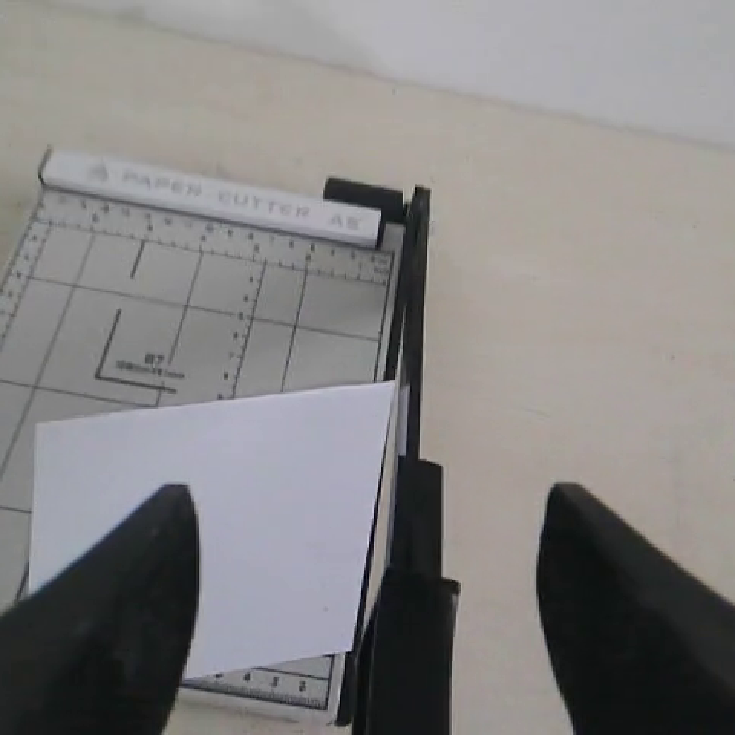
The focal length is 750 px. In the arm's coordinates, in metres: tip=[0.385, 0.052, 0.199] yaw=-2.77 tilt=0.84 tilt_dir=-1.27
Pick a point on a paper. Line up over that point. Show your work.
Paper: pixel (280, 470)
Going straight down, the gripper lands at: (322, 648)
Gap right in the image ≈ -0.021 m
Gap up in the image ≈ 0.068 m
Image right, in the arm's axes = (cos(yaw), sin(yaw)) = (cos(-2.77), sin(-2.77)) = (-0.932, -0.363)
Image up, in the arm's axes = (-sin(yaw), cos(yaw)) = (0.363, -0.932)
Move = gap right · image right + gap up · image up = -0.021 · (-0.932, -0.363) + 0.068 · (0.363, -0.932) = (0.044, -0.056) m
New position = tip + move = (0.385, 0.052) + (0.044, -0.056) = (0.429, -0.004) m
Length of the move = √(0.044² + (-0.056)²) = 0.071 m
Already lined up (within 0.02 m)? 0.071 ≥ 0.02, so no
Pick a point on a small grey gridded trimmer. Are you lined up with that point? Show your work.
Small grey gridded trimmer: pixel (158, 287)
Going straight down, the gripper lands at: (322, 648)
Gap right in the image ≈ -0.083 m
Gap up in the image ≈ 0.155 m
Image right, in the arm's axes = (cos(yaw), sin(yaw)) = (cos(-2.77), sin(-2.77)) = (-0.932, -0.363)
Image up, in the arm's axes = (-sin(yaw), cos(yaw)) = (0.363, -0.932)
Move = gap right · image right + gap up · image up = -0.083 · (-0.932, -0.363) + 0.155 · (0.363, -0.932) = (0.134, -0.114) m
New position = tip + move = (0.385, 0.052) + (0.134, -0.114) = (0.519, -0.062) m
Length of the move = √(0.134² + (-0.114)²) = 0.176 m
Lined up (within 0.02 m)? 0.176 ≥ 0.02, so no
